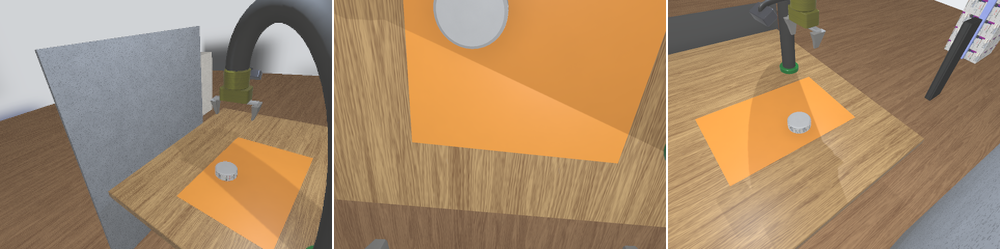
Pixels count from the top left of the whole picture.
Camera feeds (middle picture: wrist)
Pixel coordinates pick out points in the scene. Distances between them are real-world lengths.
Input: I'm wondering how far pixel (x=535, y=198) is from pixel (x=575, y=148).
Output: 120mm
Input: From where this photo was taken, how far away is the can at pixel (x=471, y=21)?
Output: 329mm
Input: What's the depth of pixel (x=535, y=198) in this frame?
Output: 502mm
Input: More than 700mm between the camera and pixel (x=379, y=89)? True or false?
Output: false
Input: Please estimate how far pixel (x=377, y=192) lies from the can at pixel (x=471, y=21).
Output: 352mm
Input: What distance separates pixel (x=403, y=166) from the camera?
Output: 480mm
